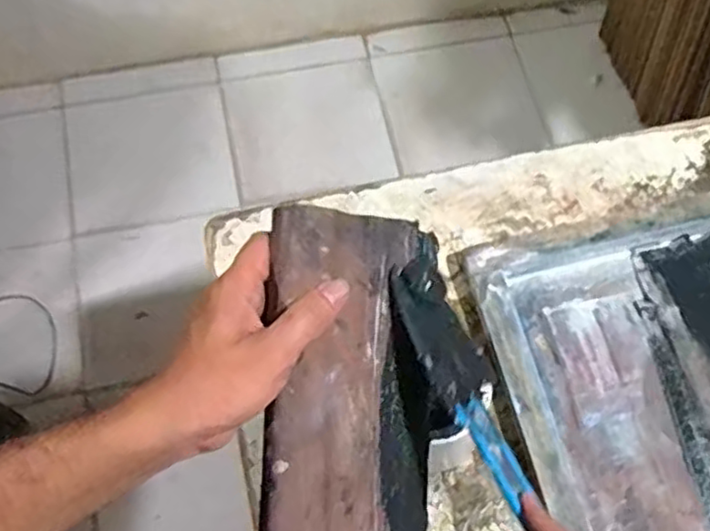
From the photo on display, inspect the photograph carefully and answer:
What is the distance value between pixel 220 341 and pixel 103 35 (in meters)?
1.782

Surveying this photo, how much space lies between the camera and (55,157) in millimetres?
1886

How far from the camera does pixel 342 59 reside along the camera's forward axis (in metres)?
2.021

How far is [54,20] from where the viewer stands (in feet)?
6.265

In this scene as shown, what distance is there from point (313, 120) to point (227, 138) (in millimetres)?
234

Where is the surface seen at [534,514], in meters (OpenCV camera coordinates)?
(0.102, 0.142, 0.359)

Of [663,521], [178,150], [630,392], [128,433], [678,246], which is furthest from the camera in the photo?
[178,150]

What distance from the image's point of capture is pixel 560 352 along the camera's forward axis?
726mm

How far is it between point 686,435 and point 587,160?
356 mm

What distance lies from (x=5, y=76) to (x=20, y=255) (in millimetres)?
514

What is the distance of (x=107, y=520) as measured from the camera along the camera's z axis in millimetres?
1417

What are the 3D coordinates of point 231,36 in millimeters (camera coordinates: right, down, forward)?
(-303, -573, 1994)

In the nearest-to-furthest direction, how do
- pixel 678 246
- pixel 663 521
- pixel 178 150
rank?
pixel 663 521
pixel 678 246
pixel 178 150

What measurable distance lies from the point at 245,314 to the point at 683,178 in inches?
25.49

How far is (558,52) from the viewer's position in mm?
1966

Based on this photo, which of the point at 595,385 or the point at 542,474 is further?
the point at 595,385

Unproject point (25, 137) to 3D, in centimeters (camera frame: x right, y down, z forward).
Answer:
(-80.4, -28.9, 191.2)

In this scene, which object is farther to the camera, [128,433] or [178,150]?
[178,150]

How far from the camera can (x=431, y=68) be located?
200.1 centimetres

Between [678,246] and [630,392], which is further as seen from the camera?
[678,246]

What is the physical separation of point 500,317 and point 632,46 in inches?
55.56

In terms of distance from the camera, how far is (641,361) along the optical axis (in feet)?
2.328

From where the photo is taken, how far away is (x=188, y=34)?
1977 millimetres
